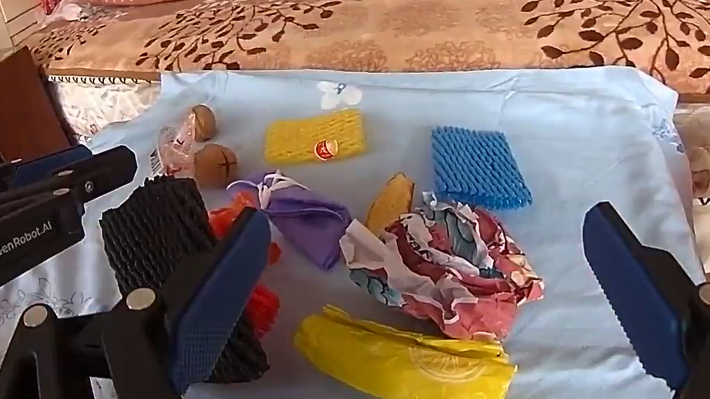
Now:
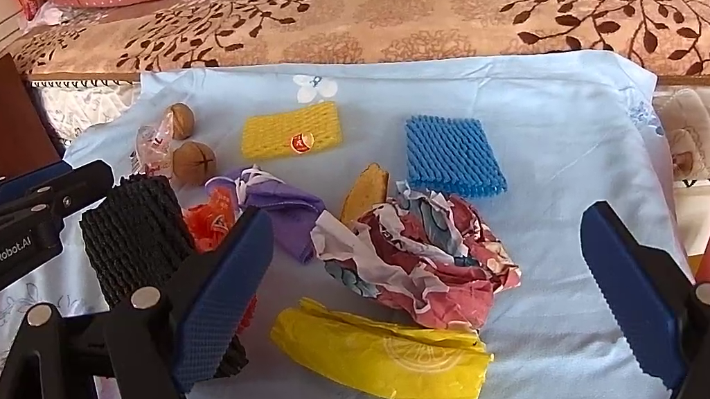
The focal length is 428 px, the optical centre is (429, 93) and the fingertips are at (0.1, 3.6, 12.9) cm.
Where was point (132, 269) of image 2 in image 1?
[153, 270]
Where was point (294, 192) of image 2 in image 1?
[319, 199]
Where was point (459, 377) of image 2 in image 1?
[483, 388]
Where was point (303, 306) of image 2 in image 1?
[327, 313]
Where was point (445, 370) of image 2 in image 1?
[469, 381]
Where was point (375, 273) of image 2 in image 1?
[405, 283]
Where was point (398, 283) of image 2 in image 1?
[427, 294]
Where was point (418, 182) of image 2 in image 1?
[445, 193]
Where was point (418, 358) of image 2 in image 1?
[442, 368]
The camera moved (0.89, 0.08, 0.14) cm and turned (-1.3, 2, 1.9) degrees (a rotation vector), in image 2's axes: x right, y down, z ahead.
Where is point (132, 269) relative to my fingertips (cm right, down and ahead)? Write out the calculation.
Same point in image 1: (153, 270)
Lens distortion: too large to triangulate
Estimated depth ≈ 14.6 cm
Right of the camera ≈ -13.4 cm
Down from the camera ≈ 7.9 cm
From the fingertips = (right, down, depth) − fingertips = (-13.4, 7.9, 14.6) − (0.1, 3.6, 12.9) = (-13.5, 4.3, 1.7) cm
If I closed now, would that point be between the fingertips? no
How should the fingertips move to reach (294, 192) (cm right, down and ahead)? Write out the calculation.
Same point in image 1: (319, 199)
Lens distortion: too large to triangulate
Estimated depth ≈ 24.5 cm
Right of the camera ≈ -8.1 cm
Down from the camera ≈ 6.0 cm
From the fingertips = (right, down, depth) − fingertips = (-8.1, 6.0, 24.5) − (0.1, 3.6, 12.9) = (-8.2, 2.4, 11.6) cm
If I closed now, would that point be between the fingertips? no
